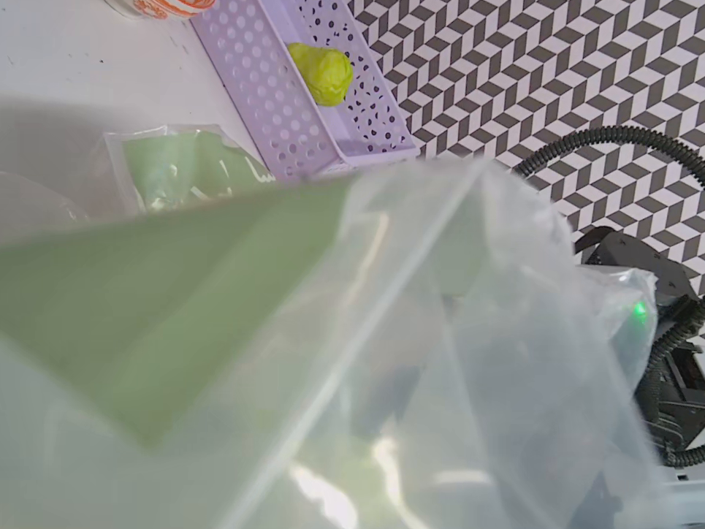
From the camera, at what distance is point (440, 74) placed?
74.2 centimetres

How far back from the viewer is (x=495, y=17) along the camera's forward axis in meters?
0.70

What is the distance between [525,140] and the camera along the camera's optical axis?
71.6cm

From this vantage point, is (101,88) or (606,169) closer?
(101,88)

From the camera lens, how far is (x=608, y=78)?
66.5 cm

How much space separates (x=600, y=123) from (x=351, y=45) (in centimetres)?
34.9

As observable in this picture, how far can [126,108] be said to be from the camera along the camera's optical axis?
37.3 cm

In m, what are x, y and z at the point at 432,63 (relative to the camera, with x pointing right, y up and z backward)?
(0.122, 0.282, -0.743)

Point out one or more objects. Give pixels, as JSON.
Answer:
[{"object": "bag film", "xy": [281, 410]}]

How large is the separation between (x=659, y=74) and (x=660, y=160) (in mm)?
102

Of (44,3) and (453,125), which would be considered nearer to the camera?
(44,3)

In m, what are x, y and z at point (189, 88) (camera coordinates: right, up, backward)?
(-0.148, 0.150, -0.447)

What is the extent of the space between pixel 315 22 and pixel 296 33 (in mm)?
30

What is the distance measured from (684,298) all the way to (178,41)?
0.45m

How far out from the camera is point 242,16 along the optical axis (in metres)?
0.45

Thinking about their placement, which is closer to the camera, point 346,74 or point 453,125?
point 346,74

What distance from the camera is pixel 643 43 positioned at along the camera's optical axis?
25.37 inches

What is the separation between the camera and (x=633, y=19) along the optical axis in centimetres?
64.4
